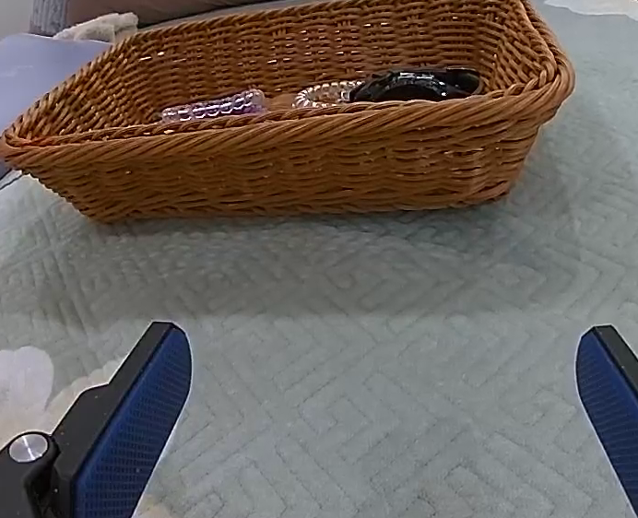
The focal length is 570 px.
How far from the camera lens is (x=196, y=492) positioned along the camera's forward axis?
0.169 meters

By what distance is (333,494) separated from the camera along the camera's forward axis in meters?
0.160

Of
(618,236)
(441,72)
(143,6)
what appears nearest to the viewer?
(618,236)

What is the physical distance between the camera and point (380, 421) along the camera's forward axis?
0.177m

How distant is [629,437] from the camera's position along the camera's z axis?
0.083m

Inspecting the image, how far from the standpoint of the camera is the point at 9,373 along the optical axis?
0.225 m

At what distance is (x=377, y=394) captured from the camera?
18.6 cm

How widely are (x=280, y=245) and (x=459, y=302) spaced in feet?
0.294

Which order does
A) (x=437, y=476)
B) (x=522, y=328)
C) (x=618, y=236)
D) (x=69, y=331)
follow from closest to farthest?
1. (x=437, y=476)
2. (x=522, y=328)
3. (x=618, y=236)
4. (x=69, y=331)

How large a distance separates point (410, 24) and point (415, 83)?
13.4 cm

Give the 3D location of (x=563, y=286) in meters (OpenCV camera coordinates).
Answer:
(0.093, 0.012, 0.203)

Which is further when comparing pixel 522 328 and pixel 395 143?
pixel 395 143

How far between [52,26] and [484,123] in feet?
2.640

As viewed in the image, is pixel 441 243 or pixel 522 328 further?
pixel 441 243

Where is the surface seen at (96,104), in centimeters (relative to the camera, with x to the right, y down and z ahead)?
(-14.9, -9.6, 34.3)

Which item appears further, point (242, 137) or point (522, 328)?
point (242, 137)

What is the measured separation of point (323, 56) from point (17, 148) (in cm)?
21.0

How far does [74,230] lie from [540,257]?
25.2 centimetres

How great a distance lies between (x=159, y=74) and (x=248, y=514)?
33.1 cm

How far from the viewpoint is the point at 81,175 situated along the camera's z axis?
10.38 inches

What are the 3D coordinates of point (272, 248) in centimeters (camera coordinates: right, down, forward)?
(-2.1, -0.5, 25.9)

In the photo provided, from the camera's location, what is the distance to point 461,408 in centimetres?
17.3

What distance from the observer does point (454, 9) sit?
0.337 m
